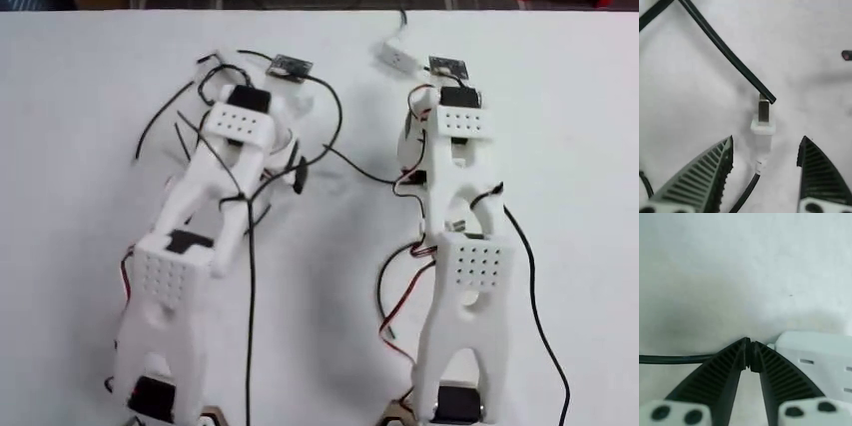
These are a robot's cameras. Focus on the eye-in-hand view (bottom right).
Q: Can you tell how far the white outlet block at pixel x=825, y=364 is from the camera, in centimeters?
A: 11.1
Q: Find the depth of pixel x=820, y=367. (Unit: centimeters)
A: 11.3
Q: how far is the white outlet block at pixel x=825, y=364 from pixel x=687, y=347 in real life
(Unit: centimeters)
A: 8.6
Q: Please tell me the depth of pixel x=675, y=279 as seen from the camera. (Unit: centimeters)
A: 11.8
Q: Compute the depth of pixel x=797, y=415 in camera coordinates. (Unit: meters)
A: 0.075
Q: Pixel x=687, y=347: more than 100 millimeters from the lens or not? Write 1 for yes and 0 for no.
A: 1
